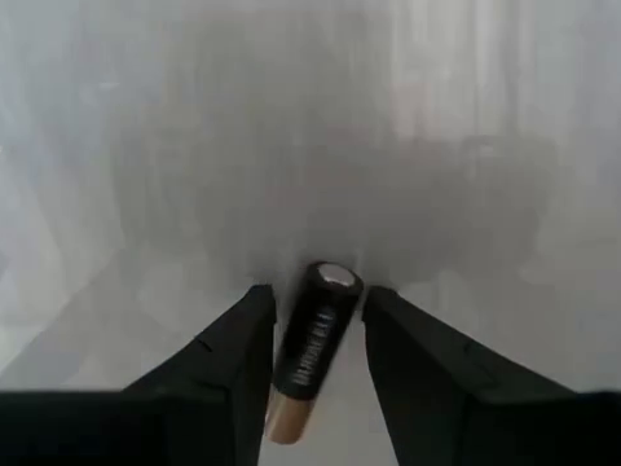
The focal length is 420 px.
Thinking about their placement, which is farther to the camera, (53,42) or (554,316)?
(554,316)

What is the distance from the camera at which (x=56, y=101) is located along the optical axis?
0.076 m

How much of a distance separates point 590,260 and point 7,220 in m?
0.127

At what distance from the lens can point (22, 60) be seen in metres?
0.073

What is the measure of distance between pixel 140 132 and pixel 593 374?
0.397ft

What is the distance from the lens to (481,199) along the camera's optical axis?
8.8 centimetres

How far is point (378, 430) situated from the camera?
0.373 feet

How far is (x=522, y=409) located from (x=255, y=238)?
5.7 cm

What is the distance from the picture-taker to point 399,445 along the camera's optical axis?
0.297ft

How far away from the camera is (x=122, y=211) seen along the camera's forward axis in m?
0.086

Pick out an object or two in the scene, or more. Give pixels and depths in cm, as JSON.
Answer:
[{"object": "small dark gold-ended battery", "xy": [309, 346], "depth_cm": 9.5}]

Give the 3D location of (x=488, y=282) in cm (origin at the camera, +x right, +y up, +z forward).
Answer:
(4.0, -1.1, 9.7)

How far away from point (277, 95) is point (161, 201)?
0.032m

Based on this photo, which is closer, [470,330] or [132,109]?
[132,109]

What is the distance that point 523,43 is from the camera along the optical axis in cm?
7.6

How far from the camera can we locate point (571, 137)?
8.4cm

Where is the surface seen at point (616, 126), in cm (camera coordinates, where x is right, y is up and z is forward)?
(5.8, 2.0, 8.3)
